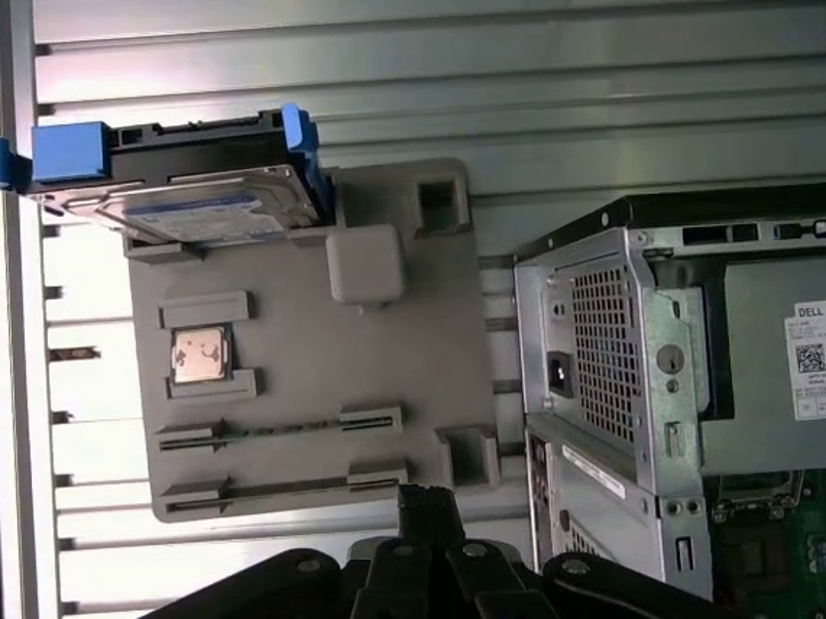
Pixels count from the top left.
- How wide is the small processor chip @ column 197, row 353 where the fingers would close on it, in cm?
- Approximately 3.3 cm.
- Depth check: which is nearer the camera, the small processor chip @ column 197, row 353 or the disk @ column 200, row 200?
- The disk.
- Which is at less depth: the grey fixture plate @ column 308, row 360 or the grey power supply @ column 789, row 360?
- The grey power supply.
